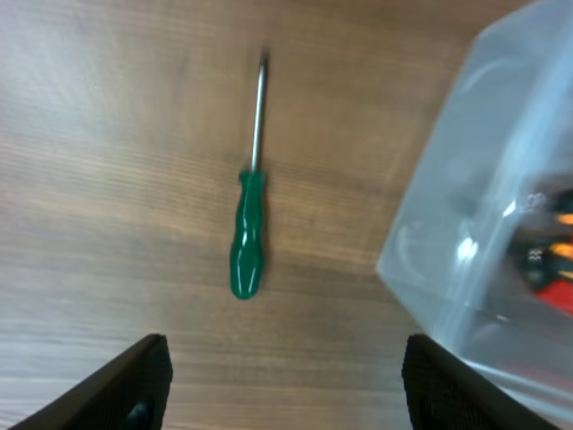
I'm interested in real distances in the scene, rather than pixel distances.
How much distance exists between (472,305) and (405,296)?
48 millimetres

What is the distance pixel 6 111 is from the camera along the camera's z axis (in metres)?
0.193

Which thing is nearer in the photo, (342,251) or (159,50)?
(159,50)

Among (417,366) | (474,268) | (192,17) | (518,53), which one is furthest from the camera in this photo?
(474,268)

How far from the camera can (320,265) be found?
0.231 meters

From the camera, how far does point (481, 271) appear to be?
247mm

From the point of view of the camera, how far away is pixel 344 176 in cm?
22.2

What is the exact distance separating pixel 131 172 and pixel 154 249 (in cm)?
4.3

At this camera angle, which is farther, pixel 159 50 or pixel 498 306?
pixel 498 306

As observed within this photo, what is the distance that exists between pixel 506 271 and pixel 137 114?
24.3cm

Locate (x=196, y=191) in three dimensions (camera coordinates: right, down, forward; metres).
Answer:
(-0.049, -0.013, 0.213)

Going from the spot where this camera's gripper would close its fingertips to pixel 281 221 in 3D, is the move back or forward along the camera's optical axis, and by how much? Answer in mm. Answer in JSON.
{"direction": "forward", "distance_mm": 127}

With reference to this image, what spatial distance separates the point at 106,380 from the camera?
0.225 ft

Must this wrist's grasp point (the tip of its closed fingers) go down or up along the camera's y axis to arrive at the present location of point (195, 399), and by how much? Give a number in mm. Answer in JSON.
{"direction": "down", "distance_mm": 79}

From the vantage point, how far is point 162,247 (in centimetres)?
21.6

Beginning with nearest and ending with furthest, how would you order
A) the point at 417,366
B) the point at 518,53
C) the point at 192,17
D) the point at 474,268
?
the point at 417,366 → the point at 192,17 → the point at 518,53 → the point at 474,268

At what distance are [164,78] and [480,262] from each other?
217mm

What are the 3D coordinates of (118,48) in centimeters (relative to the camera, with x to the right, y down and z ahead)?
(-8.4, -8.3, 19.4)

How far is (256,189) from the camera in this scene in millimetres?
208

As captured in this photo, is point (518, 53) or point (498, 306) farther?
point (498, 306)

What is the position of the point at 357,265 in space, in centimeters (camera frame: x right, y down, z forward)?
(4.3, 3.1, 23.4)

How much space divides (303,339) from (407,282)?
74 mm

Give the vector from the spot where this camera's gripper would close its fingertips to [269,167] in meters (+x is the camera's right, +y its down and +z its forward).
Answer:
(-0.010, -0.060, 0.120)

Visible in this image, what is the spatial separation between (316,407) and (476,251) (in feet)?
0.473

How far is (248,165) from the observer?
0.702ft

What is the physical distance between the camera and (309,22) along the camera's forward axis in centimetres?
20.4

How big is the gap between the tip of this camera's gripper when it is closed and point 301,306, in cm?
14.1
